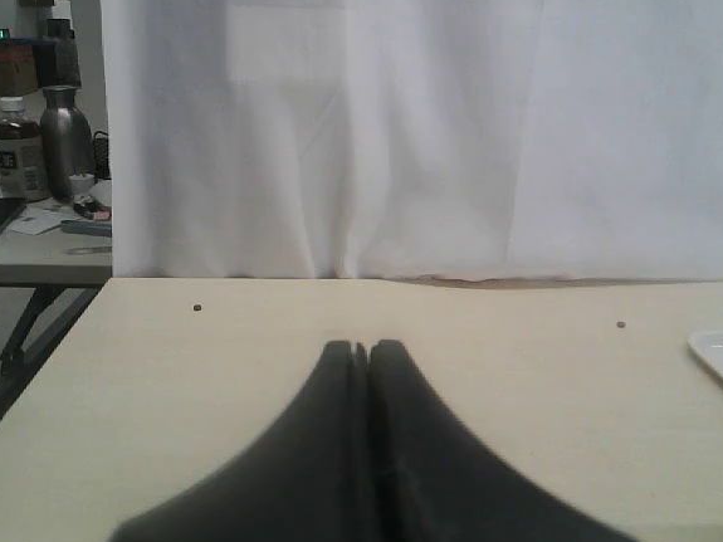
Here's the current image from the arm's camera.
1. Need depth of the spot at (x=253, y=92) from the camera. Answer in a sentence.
I'd estimate 62.5 cm.
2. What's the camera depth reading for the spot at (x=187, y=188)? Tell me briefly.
66.7 cm.
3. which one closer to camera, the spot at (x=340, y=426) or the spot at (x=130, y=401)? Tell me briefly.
The spot at (x=340, y=426), I think.
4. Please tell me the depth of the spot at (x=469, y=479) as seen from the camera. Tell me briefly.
7.0 cm.
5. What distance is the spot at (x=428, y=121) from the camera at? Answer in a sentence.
The spot at (x=428, y=121) sits about 64.3 cm away.
